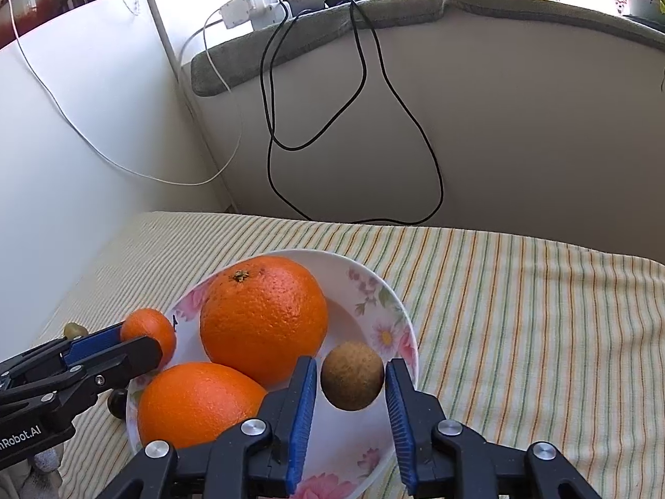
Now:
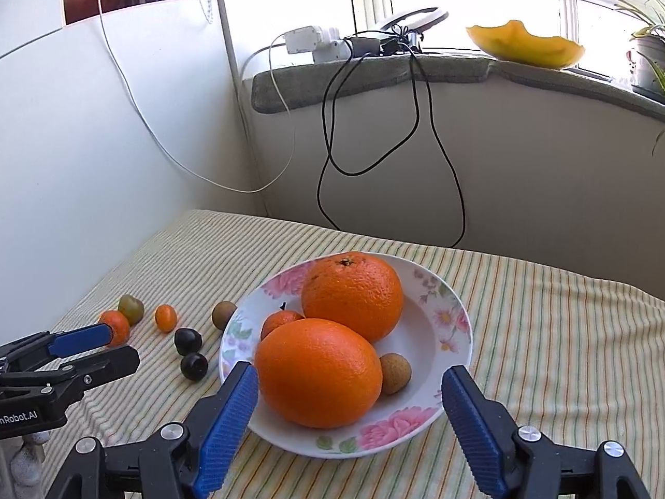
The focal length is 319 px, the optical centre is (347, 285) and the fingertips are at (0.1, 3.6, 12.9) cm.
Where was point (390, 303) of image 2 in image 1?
[296, 329]
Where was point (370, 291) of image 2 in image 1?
[264, 318]
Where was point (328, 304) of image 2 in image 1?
[215, 338]
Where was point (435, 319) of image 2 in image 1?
[374, 339]
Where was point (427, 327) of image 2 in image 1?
[366, 349]
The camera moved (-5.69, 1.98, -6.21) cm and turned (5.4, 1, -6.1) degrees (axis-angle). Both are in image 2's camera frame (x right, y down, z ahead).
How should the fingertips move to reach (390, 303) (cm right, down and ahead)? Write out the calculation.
Same point in image 1: (296, 329)
Lens distortion: small
Corrected for the turn = (296, 329) rotated by (-5.4, -1, 6.1) degrees = (283, 354)
Shift in x = 283 - 390 = -107 px
Pixels from centre = 283 - 347 = -64 px
Depth = (focal length * move right - pixels from centre * move ahead) / shift = (319 * (-5.69) - (-64) * (-6.21)) / (-107) = (-1815.11 - 397.44) / (-107) = -2212.55 / (-107) = 20.7 cm
Right of the camera = (x - centre x) * depth / focal length = (390 - 347) * 20.7 / 319 = 2.8 cm
Down from the camera = (y - centre y) * depth / focal length = (303 - 285) * 20.7 / 319 = 1.2 cm
Offset = (right, down, depth) - fingertips = (2.8, 1.2, 20.7) - (0.1, 3.6, 12.9) = (2.7, -2.4, 7.8) cm
Would the fingertips close on that exact spot? no
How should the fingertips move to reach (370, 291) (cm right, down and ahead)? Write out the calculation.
Same point in image 1: (264, 318)
Lens distortion: small
Corrected for the turn = (264, 318) rotated by (-5.4, -1, 6.1) degrees = (252, 339)
Shift in x = 252 - 370 = -118 px
Pixels from centre = 252 - 347 = -95 px
Depth = (focal length * move right - pixels from centre * move ahead) / shift = (319 * (-5.69) - (-95) * (-6.21)) / (-118) = (-1815.11 - 589.95) / (-118) = -2405.06 / (-118) = 20.4 cm
Right of the camera = (x - centre x) * depth / focal length = (370 - 347) * 20.4 / 319 = 1.5 cm
Down from the camera = (y - centre y) * depth / focal length = (291 - 285) * 20.4 / 319 = 0.4 cm
Offset = (right, down, depth) - fingertips = (1.5, 0.4, 20.4) - (0.1, 3.6, 12.9) = (1.4, -3.2, 7.5) cm
Would the fingertips close on that exact spot? no
